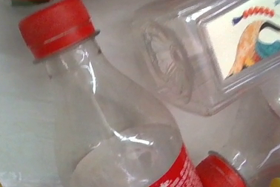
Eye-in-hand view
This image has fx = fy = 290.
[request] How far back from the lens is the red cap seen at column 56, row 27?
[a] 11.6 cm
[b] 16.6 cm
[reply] a
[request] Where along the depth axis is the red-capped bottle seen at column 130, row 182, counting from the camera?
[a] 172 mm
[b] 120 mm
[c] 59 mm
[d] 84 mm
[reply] b
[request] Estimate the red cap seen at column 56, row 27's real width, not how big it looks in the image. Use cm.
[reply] 1.8 cm
